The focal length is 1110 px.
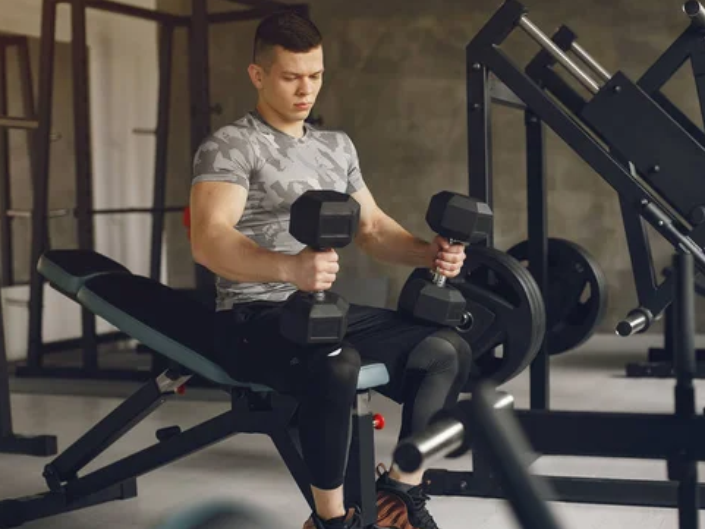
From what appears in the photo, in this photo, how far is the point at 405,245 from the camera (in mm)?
2596

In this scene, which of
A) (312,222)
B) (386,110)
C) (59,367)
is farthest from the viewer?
(386,110)

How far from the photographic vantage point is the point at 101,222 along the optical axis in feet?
21.0

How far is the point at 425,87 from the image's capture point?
21.7ft

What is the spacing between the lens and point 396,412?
4352 mm

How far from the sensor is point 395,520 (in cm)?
252

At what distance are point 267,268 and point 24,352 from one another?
409 centimetres

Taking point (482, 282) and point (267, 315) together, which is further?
point (482, 282)

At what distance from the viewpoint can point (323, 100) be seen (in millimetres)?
6858

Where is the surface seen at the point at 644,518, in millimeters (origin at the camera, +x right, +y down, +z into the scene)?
(739, 643, 2800)

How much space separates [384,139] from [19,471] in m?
3.78

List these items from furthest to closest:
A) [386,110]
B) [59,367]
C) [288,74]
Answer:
[386,110] → [59,367] → [288,74]

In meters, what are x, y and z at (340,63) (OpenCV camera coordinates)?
(-0.07, -1.23, 6.79)

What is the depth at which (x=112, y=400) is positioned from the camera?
4717 mm

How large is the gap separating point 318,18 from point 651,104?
4.12 m

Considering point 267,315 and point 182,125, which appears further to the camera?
point 182,125

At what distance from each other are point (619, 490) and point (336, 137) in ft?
3.88

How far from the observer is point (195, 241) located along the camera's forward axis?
2.32 meters

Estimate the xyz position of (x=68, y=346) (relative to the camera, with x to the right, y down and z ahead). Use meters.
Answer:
(-1.57, 0.45, 6.17)

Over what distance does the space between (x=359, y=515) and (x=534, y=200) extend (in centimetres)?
123

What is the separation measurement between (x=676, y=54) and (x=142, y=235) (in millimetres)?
4183

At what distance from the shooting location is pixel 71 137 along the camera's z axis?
242 inches

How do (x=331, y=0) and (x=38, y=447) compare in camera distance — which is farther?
(x=331, y=0)
